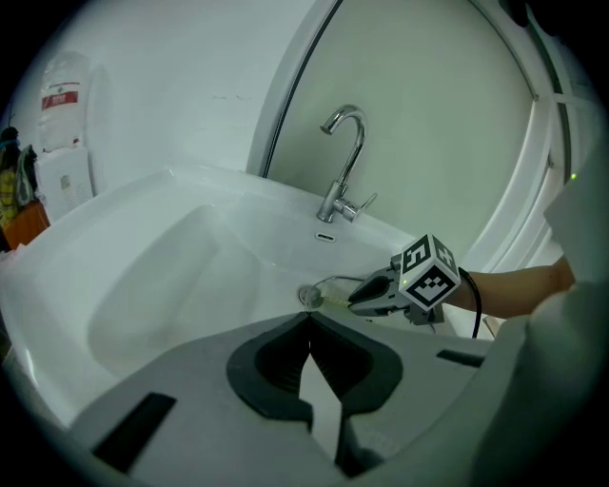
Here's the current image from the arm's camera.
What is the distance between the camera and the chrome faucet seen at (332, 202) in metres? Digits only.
0.350
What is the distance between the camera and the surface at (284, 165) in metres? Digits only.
0.480
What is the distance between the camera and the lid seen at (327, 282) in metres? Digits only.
0.390
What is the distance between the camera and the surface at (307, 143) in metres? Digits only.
0.440
